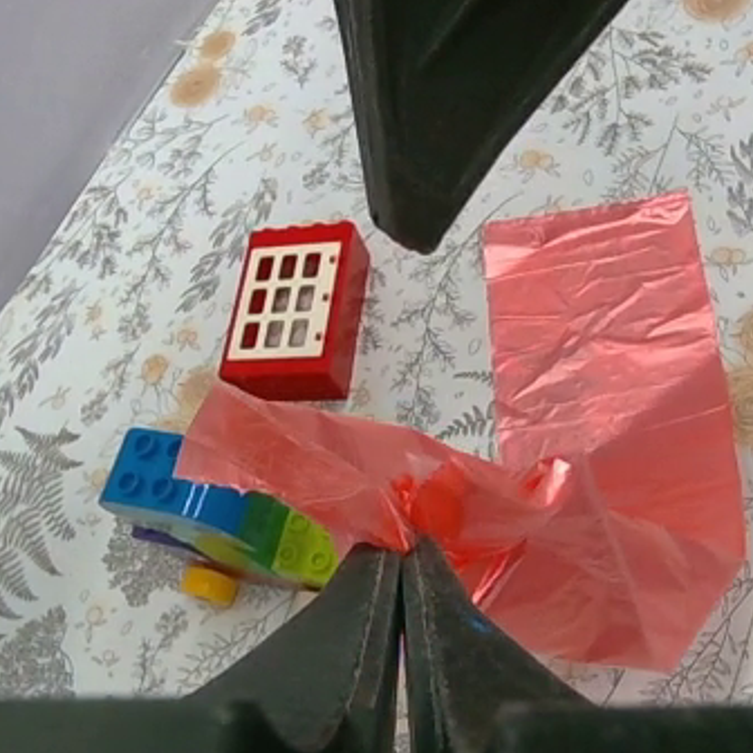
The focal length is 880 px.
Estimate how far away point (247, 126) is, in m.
0.596
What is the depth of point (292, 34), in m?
0.625
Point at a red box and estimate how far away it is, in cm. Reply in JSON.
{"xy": [290, 344], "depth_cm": 46.9}
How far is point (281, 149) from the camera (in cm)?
57.7
